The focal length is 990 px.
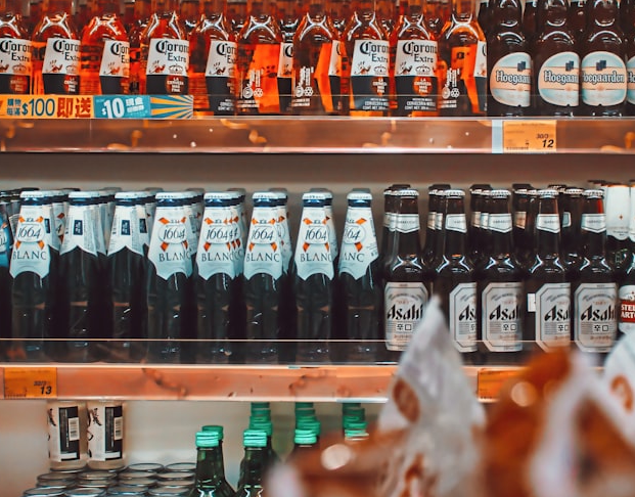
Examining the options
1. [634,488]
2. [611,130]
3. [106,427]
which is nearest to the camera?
[634,488]

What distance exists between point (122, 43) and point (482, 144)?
706 millimetres

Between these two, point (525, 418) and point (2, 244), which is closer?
point (525, 418)

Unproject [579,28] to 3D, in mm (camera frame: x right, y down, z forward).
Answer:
(529, -445, 2005)

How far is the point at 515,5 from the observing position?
193cm

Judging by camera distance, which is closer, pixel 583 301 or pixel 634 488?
pixel 634 488

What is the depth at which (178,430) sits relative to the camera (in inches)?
89.6

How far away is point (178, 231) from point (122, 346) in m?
0.24

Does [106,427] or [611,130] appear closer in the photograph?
[611,130]

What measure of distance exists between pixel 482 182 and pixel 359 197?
417 millimetres

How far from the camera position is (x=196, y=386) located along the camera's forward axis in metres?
1.75

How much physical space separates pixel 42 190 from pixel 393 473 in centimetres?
178

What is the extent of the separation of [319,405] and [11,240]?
0.78 meters

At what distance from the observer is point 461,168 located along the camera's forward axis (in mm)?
2230

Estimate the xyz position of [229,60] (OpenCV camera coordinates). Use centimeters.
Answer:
(-17, -36, 188)

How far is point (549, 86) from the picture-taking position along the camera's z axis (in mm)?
1852

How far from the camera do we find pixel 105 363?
1767mm

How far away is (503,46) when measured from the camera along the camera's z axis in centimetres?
191

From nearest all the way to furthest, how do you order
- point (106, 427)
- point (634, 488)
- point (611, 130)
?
1. point (634, 488)
2. point (611, 130)
3. point (106, 427)

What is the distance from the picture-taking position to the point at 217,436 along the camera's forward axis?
194 cm

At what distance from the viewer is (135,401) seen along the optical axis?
2269mm

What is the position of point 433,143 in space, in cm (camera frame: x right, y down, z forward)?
(20, -18, 174)

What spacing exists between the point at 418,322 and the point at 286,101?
484 mm
